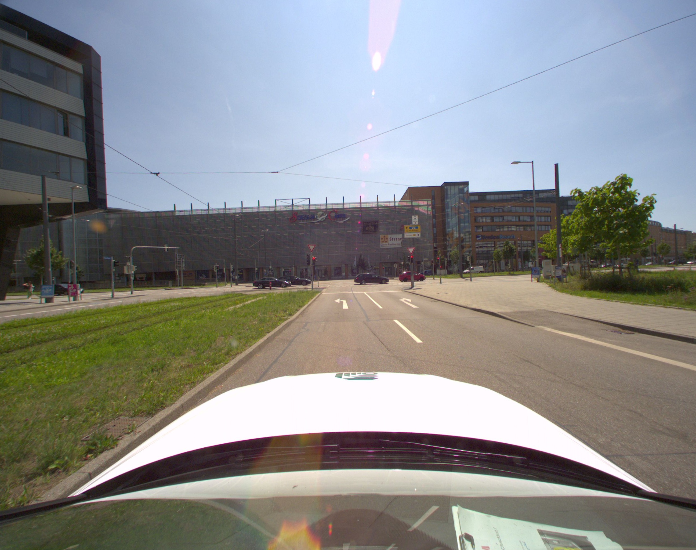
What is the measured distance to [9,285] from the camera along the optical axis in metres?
23.5

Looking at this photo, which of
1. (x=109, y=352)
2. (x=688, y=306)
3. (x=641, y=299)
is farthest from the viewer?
(x=641, y=299)

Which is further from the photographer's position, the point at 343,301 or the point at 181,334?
the point at 343,301

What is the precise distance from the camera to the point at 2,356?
514cm

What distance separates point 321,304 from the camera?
1354 centimetres

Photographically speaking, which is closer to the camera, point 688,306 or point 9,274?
point 688,306

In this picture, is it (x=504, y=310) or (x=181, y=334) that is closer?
(x=181, y=334)

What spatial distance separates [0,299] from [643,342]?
41.3 metres

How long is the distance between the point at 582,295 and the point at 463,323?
780 centimetres

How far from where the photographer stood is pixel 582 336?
19.6 feet

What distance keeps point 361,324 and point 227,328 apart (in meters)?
3.86

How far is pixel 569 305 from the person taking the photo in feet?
31.6

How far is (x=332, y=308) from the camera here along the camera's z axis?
39.1 ft

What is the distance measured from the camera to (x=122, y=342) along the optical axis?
5.84 metres

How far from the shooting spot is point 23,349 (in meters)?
5.83

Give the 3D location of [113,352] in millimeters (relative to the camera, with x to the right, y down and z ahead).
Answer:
(-4585, 1489, 4989)

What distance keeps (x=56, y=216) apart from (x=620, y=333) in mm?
36652

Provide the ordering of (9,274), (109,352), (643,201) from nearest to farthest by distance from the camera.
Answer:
1. (109,352)
2. (643,201)
3. (9,274)

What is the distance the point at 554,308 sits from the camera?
948 cm

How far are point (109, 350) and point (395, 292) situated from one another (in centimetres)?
1854

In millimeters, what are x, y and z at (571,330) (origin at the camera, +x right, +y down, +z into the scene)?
(5565, 1436, 6622)

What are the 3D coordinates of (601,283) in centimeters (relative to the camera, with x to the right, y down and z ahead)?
(1252, 51, 1313)

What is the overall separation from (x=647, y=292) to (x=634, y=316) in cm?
646
